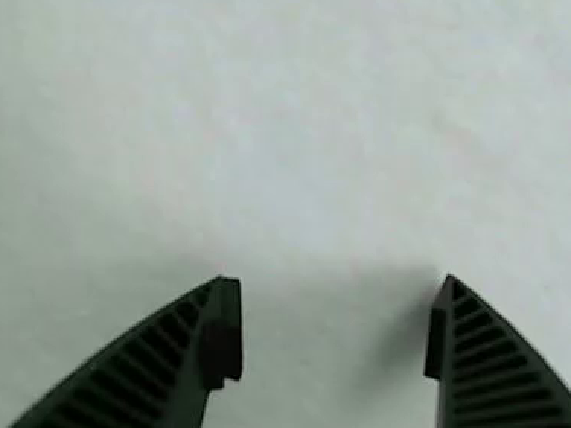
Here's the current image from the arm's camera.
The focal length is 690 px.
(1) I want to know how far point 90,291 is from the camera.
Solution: Around 134 mm.
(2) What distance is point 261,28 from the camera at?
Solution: Around 130 mm.
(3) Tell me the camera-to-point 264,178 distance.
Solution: Around 130 mm.
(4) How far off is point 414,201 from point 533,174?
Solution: Around 22 mm.
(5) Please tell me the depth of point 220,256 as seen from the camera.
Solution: Around 131 mm.
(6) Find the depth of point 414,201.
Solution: Around 130 mm.
